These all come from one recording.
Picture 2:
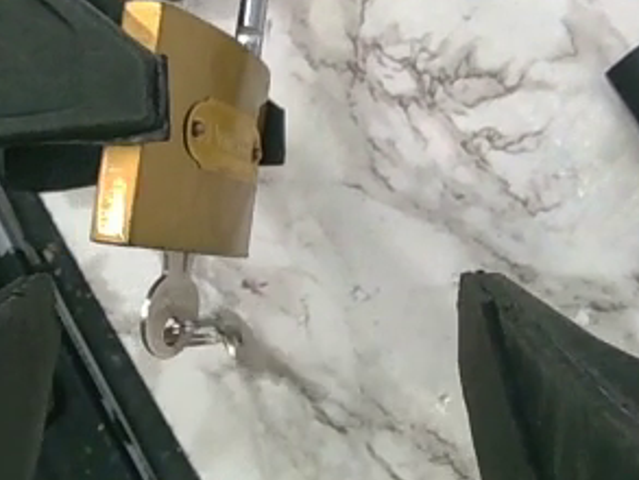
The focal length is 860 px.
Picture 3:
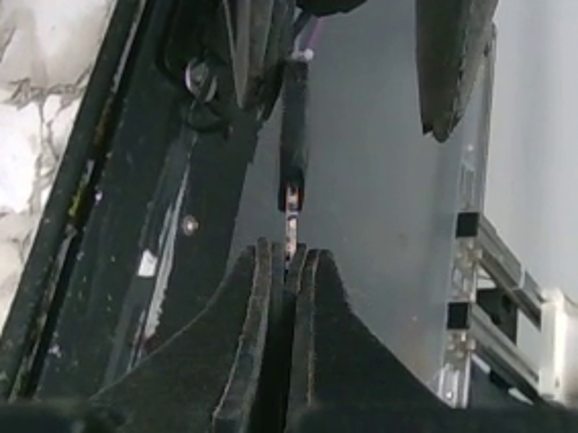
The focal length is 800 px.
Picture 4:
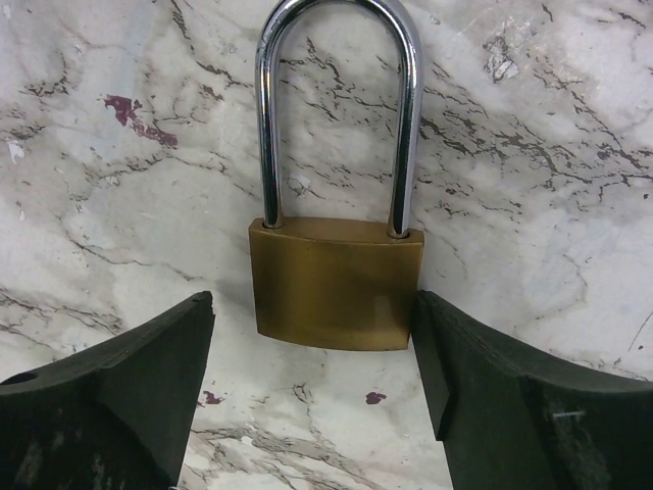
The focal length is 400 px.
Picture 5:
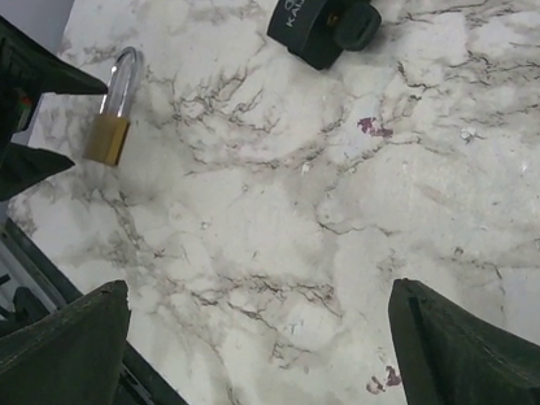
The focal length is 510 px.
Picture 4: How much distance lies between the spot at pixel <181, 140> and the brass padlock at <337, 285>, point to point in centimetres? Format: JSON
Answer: {"answer_cm": 7.0}
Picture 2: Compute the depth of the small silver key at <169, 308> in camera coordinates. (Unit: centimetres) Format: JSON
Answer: {"answer_cm": 17.7}
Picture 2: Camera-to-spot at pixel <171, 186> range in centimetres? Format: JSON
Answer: {"answer_cm": 15.8}
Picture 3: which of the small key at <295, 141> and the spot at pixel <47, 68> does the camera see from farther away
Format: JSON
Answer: {"answer": "spot at pixel <47, 68>"}
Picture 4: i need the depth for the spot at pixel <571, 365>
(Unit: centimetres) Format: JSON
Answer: {"answer_cm": 7.8}
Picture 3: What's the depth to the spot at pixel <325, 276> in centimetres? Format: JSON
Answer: {"answer_cm": 12.7}
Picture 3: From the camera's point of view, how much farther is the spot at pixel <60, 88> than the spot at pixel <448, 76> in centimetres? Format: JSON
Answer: {"answer_cm": 27.3}
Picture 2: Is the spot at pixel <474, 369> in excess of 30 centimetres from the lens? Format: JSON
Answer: {"answer": false}
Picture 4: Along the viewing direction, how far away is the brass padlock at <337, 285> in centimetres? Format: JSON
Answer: {"answer_cm": 13.2}
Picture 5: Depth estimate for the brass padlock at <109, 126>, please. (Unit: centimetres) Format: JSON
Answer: {"answer_cm": 48.0}
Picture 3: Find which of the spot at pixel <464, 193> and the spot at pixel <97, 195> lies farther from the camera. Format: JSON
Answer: {"answer": "spot at pixel <464, 193>"}
